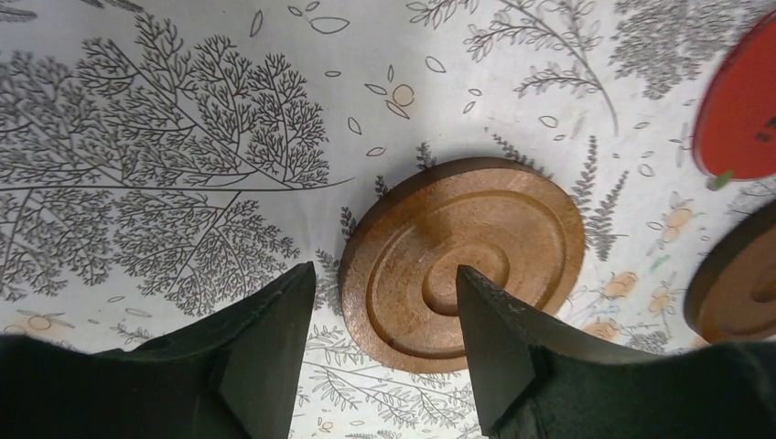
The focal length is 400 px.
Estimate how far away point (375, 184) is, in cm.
14.7
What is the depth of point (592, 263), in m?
0.195
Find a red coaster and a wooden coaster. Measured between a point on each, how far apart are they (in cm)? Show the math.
Red coaster: at (734, 141), depth ≈ 17.2 cm
Wooden coaster: at (478, 214), depth ≈ 15.5 cm
Difference in the image plane ≈ 12.2 cm
Depth difference = 17.2 - 15.5 = 1.7 cm
Total distance = sqrt(difference in the image plane^2 + depth difference^2) = sqrt(12.2^2 + 1.7^2) = 12.3 cm
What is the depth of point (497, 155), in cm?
15.2
